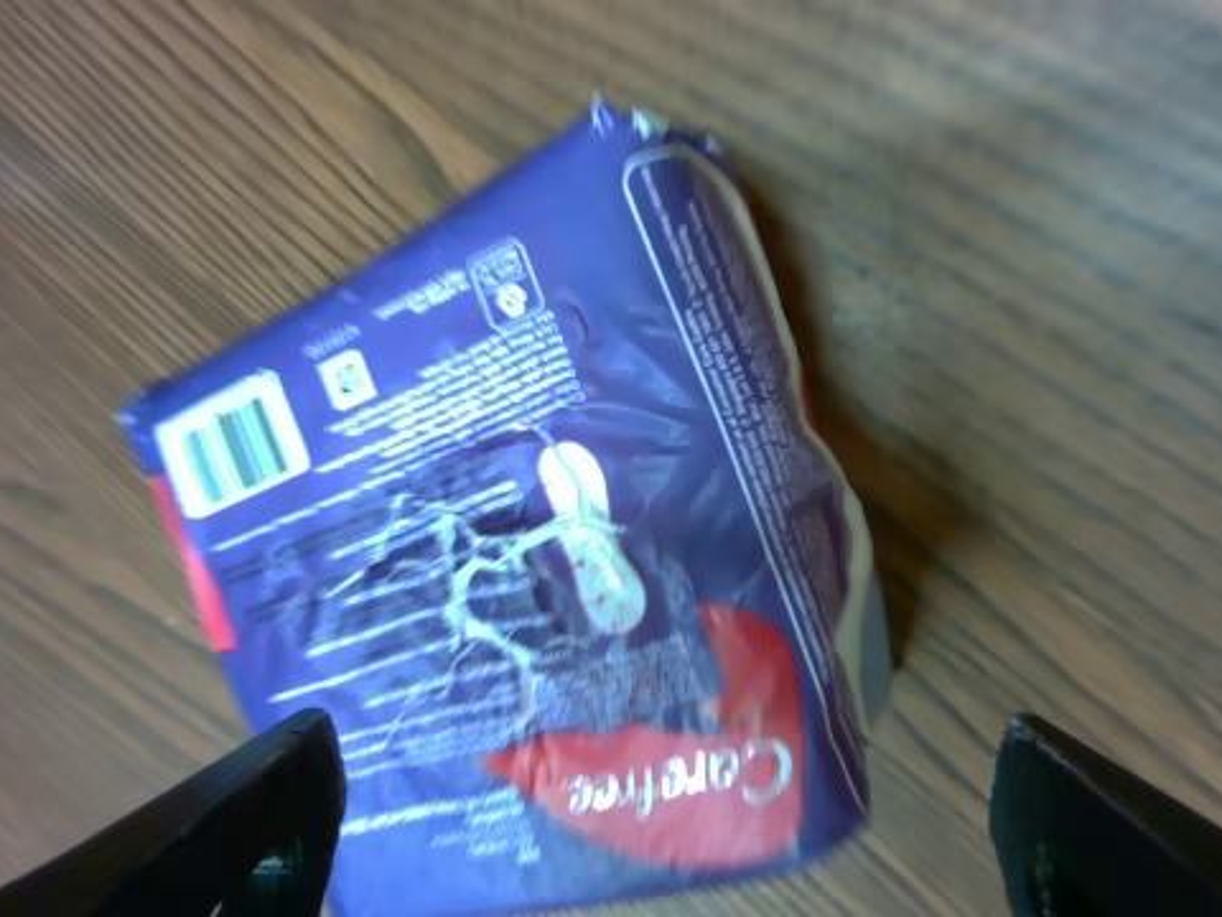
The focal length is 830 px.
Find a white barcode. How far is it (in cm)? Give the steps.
Pixel: (230, 444)
Edges: (209, 397), (252, 492)
Apparent size = √((252 − 209)² + (492 − 397)²) = 104 px
Real size ≈ 1.9 cm
Distance = focal length × real size ÷ apparent size = 830 × 1.9 ÷ 104 = 15.2 cm
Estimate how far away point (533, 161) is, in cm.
12.3
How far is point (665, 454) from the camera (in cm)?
12.2
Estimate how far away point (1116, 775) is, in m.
0.08
